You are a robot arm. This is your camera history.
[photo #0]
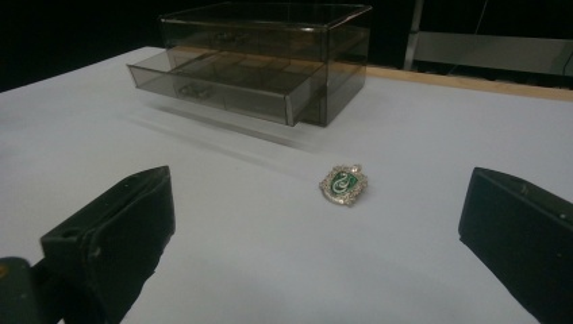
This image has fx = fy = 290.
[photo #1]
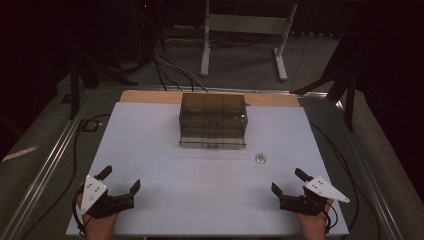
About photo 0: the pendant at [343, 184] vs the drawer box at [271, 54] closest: pendant
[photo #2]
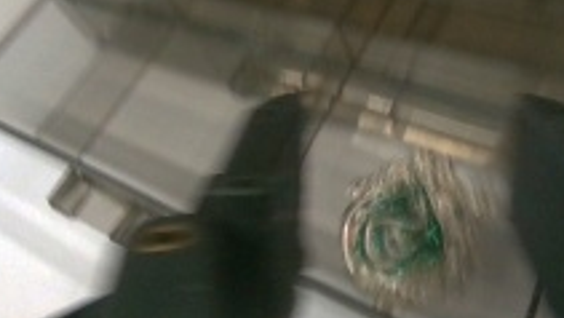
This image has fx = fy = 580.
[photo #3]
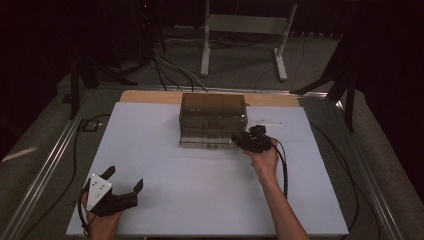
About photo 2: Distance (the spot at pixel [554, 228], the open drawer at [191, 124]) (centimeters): 17
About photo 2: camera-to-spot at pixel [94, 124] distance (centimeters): 25
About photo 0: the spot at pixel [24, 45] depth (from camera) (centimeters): 70
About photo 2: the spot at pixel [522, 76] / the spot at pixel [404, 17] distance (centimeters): 3
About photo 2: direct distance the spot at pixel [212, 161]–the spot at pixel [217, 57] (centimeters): 4
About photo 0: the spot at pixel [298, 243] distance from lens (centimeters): 20
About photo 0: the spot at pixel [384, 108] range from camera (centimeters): 36
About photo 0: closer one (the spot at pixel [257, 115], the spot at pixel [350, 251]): spot at pixel [350, 251]
